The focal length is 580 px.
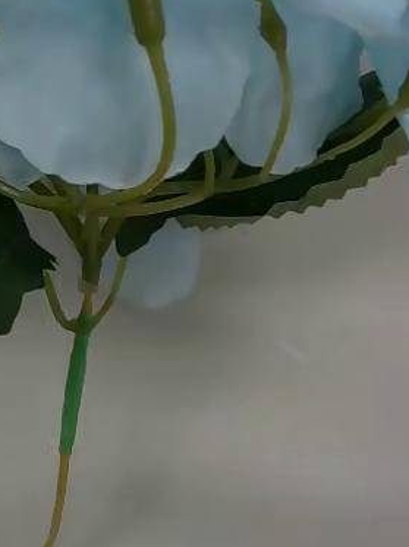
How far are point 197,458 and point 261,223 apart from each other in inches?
3.39

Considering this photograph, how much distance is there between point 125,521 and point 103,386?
5.5 centimetres

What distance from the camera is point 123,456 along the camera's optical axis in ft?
0.66

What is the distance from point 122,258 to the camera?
0.584ft

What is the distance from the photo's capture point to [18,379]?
0.632 ft

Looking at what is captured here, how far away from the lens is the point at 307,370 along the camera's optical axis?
19.5 cm

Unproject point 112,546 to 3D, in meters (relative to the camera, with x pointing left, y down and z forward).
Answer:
(0.035, 0.102, 0.213)

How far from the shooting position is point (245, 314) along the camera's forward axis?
0.19 meters

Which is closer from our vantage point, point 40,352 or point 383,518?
point 40,352

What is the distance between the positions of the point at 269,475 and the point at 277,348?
49mm

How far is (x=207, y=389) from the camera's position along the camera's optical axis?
0.642 feet

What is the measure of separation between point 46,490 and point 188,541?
56mm

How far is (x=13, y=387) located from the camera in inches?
7.62

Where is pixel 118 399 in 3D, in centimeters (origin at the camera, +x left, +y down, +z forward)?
(3.0, 4.3, 19.6)

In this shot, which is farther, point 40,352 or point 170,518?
point 170,518

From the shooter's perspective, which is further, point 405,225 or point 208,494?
point 208,494

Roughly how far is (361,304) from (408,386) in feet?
0.11

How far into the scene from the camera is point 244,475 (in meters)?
0.21

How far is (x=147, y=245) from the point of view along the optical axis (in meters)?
0.18

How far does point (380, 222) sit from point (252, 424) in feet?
0.26

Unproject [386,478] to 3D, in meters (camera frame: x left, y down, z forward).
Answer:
(-0.063, 0.072, 0.208)
